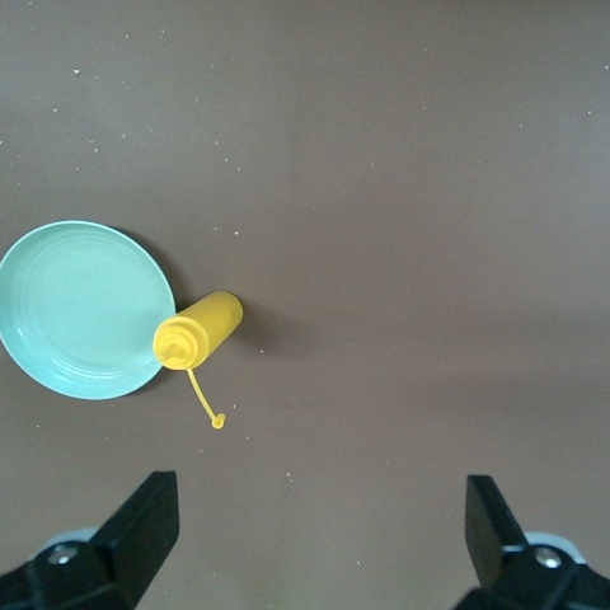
> The distance from the gripper fingertips to the yellow squeeze bottle at (193, 333) is what? Use inches. Reply in plain English.
Distance from the claw tips to the yellow squeeze bottle at (193, 333) is estimated at 11.1 inches.
